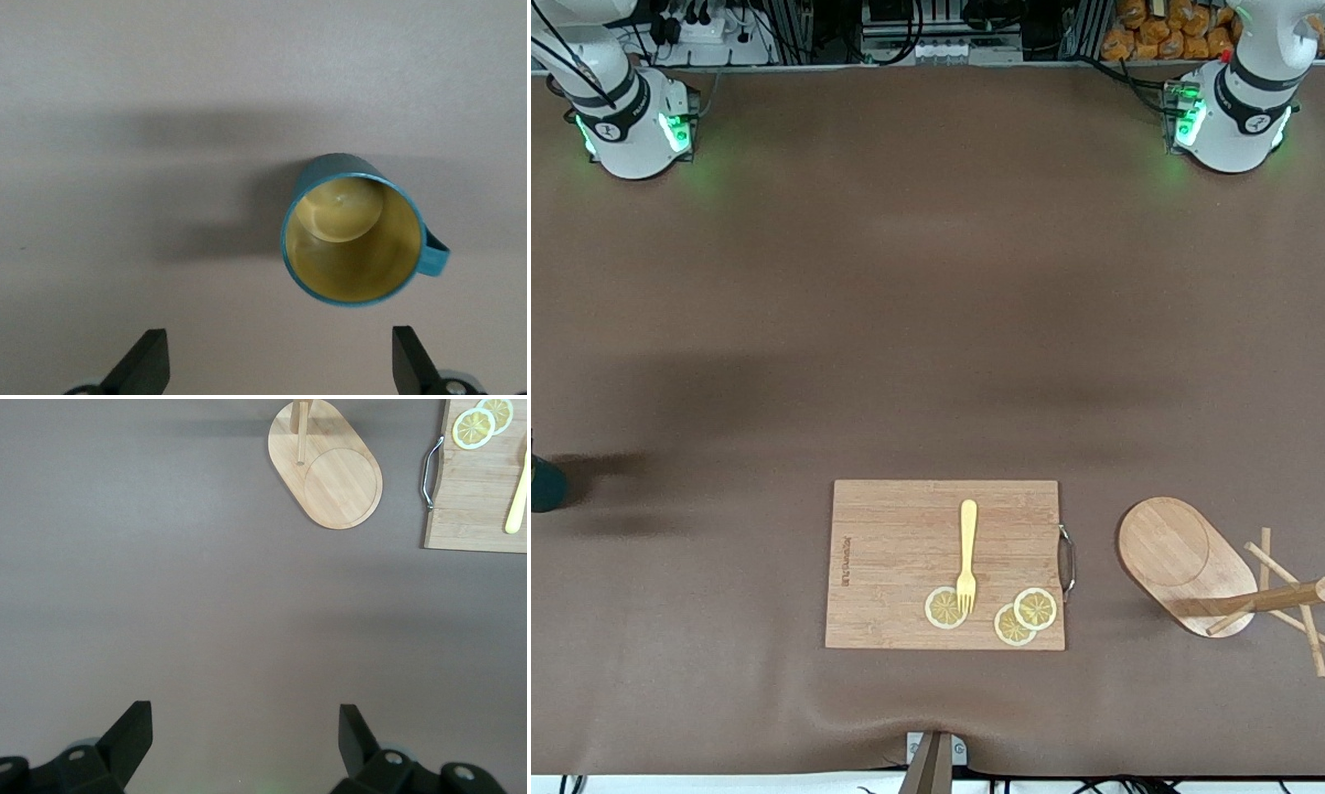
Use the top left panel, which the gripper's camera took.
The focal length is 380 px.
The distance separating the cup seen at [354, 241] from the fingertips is 6in.
